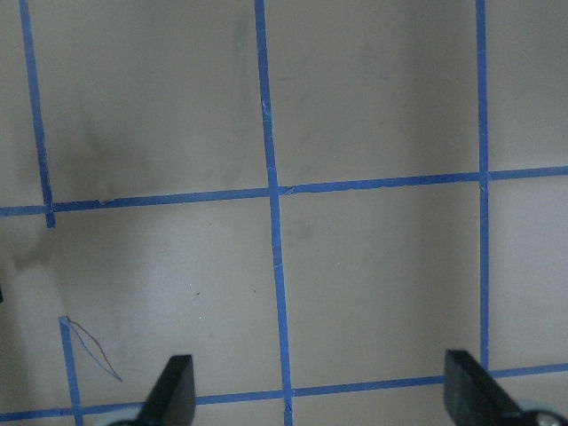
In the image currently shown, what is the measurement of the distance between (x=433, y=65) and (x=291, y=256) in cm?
26.1

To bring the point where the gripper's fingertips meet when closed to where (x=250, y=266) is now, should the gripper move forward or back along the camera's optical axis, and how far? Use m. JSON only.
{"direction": "forward", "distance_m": 0.308}

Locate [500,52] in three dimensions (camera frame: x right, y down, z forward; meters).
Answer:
(0.235, -0.175, 0.449)

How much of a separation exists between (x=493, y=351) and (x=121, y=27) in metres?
0.557

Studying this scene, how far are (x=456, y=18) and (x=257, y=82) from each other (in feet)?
0.737

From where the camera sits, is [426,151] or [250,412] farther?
[250,412]

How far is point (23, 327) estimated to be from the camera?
1.527 feet

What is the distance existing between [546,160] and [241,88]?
0.352m

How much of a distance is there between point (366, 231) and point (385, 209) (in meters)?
0.032

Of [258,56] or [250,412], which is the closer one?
[258,56]

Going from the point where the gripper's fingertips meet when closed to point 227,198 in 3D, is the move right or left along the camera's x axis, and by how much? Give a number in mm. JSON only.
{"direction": "left", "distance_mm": 76}

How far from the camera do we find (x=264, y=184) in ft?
1.498

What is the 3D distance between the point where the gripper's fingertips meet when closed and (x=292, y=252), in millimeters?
308

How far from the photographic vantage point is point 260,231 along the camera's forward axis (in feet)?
1.520

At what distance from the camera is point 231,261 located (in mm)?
466

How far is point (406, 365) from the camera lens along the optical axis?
1.613 ft

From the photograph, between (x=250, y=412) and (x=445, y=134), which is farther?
(x=250, y=412)

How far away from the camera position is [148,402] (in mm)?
113

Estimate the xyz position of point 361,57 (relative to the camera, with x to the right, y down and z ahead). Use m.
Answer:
(0.081, -0.167, 0.444)

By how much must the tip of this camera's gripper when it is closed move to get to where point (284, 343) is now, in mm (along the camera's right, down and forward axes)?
(-13, 94, 321)

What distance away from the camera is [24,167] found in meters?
0.443

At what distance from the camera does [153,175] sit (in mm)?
450

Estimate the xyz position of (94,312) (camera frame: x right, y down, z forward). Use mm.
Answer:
(-217, 113, 467)

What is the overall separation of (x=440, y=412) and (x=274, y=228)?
304 millimetres

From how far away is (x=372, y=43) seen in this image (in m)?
0.442
